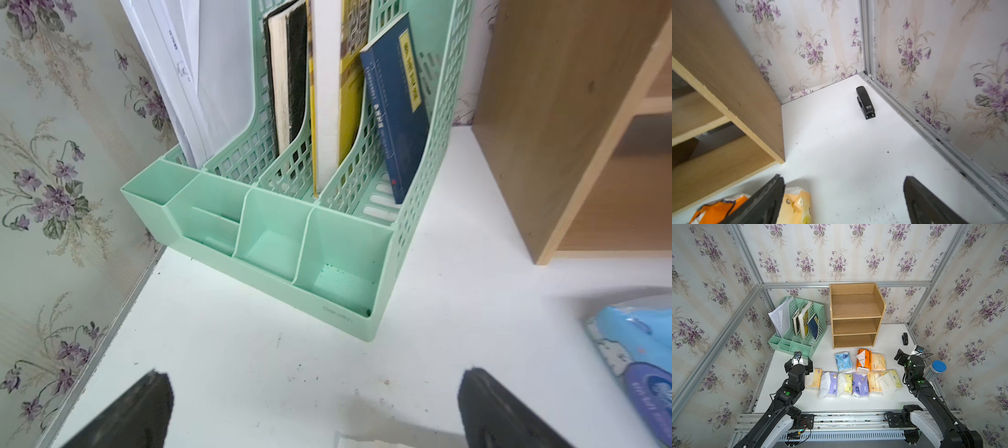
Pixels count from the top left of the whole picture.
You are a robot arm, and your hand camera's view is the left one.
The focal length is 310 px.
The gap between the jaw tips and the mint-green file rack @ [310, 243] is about 0.219 m.
